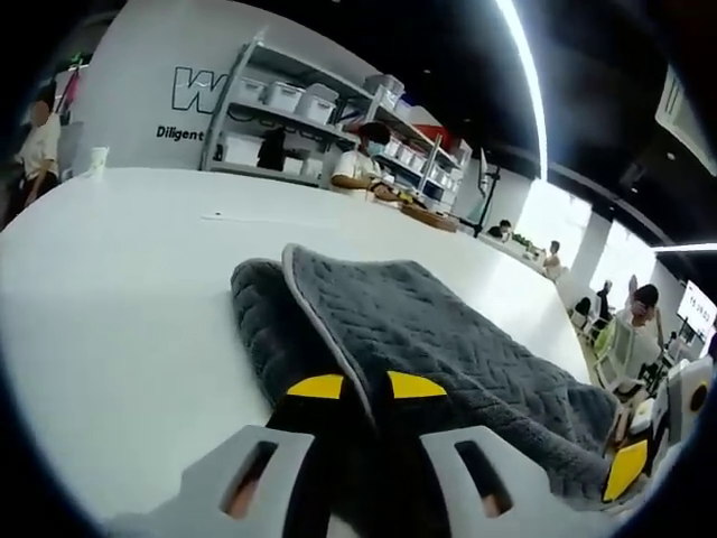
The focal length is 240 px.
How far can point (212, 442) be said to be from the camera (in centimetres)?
6.6

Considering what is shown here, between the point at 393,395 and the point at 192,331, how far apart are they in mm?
124

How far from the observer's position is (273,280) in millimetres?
158

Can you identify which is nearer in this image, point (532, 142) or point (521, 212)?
point (532, 142)

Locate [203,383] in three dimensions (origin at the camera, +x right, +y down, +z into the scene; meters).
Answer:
(-0.082, 0.059, 0.091)

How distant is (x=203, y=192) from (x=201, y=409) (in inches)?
19.21

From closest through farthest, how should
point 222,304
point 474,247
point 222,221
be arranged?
1. point 222,304
2. point 222,221
3. point 474,247

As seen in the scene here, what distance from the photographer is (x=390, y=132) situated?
1544mm

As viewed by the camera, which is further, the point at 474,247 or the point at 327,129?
the point at 327,129

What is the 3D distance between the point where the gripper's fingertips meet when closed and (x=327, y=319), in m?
0.036

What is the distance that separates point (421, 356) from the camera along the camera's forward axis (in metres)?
0.134

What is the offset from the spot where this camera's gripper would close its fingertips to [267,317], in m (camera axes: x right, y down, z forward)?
(-0.055, -0.020, 0.009)

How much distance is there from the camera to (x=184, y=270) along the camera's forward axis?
0.543ft

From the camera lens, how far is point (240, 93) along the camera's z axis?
4.611ft

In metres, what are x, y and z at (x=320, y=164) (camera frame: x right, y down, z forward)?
(-0.449, -1.135, 2.398)

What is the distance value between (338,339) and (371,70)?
3.628 metres

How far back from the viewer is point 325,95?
1796 millimetres

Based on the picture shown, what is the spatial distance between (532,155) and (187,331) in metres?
5.394

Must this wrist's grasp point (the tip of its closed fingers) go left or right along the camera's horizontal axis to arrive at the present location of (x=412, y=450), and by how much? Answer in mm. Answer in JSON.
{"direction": "right", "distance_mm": 17}

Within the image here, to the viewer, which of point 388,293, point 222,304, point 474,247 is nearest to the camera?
point 222,304

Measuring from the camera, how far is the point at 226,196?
0.431m

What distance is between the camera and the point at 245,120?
1921 millimetres

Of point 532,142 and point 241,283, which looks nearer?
point 241,283

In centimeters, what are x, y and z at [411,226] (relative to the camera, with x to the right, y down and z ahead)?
(18.8, -15.5, 87.5)

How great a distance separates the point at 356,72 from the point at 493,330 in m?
3.412

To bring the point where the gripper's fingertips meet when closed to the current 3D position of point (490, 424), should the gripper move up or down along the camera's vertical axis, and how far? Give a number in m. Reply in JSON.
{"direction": "down", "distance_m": 0.029}

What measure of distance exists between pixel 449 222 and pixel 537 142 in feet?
11.920
